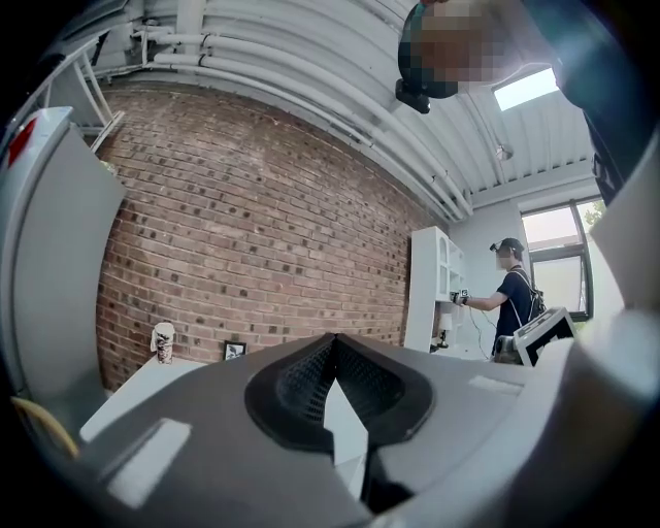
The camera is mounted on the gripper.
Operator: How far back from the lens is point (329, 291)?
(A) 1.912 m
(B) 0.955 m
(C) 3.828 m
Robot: B
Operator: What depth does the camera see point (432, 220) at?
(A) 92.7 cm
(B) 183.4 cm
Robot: B
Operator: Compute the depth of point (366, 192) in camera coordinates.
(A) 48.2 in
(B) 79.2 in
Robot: A
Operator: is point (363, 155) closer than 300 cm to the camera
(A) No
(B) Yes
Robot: B
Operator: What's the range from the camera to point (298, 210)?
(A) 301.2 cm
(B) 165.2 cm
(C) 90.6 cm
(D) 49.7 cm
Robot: C
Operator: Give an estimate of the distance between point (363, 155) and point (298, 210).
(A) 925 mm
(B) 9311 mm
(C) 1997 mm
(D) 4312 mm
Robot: A
